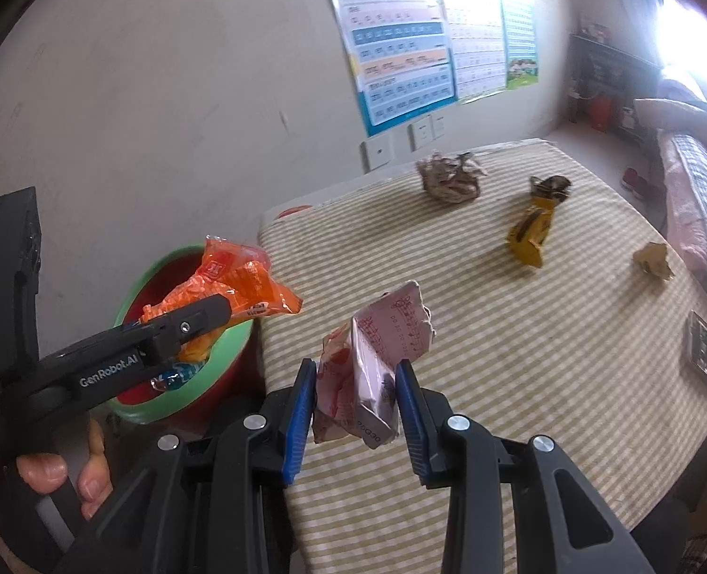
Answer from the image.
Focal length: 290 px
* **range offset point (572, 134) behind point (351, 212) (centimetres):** 93.8
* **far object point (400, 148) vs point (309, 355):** point (400, 148)
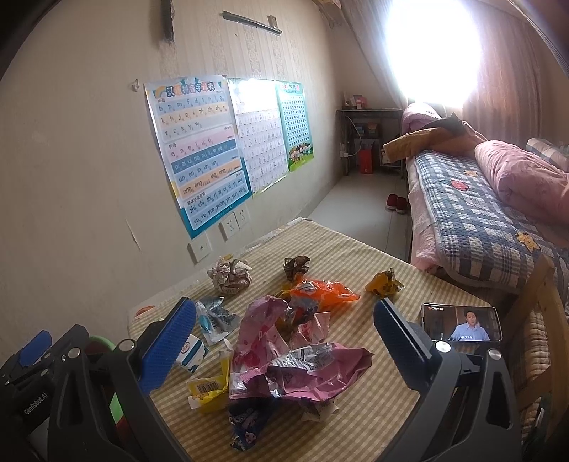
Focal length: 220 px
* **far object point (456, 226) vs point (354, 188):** point (354, 188)
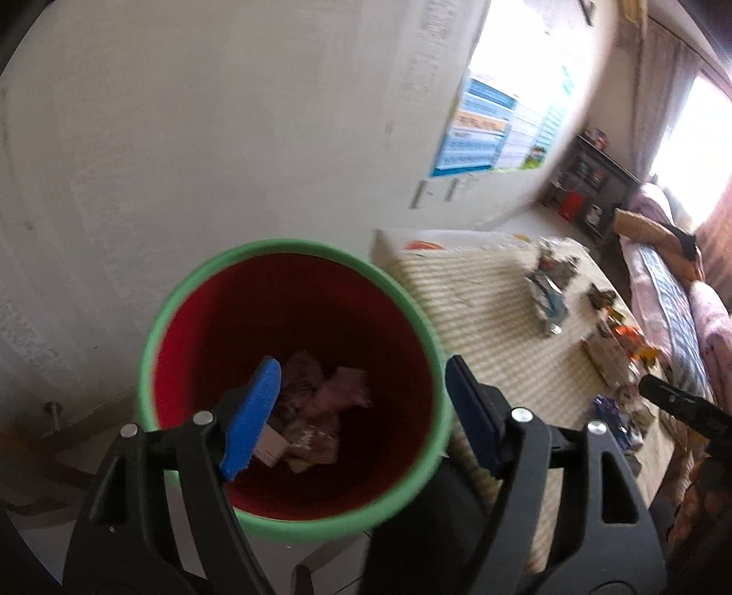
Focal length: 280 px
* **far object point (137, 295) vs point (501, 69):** point (501, 69)
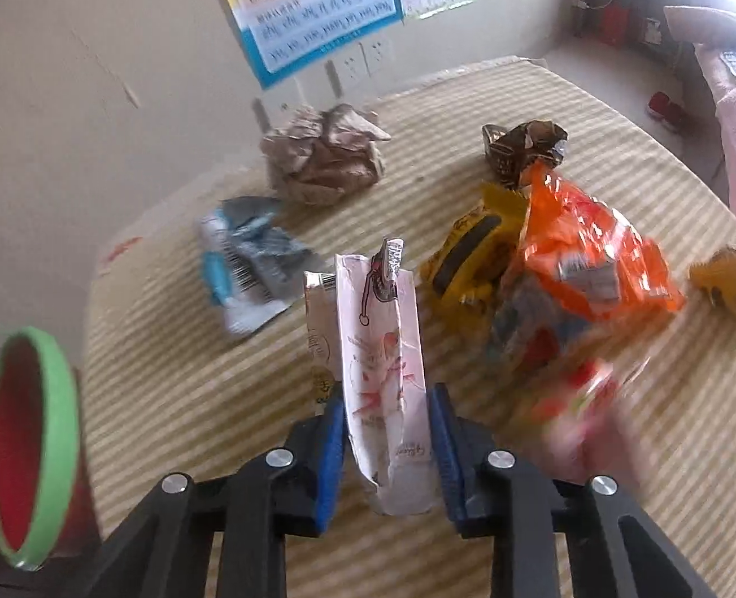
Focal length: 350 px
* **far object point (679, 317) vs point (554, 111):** point (554, 111)
